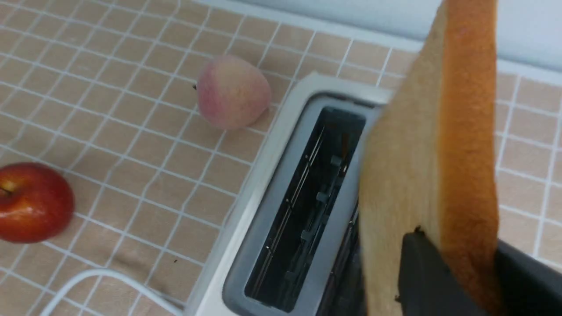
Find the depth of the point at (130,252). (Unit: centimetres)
Estimated at 41 cm.
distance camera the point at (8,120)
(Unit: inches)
20 in.
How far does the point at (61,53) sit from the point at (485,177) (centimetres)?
I get 58 cm.
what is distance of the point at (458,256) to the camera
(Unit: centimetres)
Close to 9 cm.
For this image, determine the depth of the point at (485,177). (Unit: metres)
Around 0.09 m.
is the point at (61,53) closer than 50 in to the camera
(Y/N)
Y
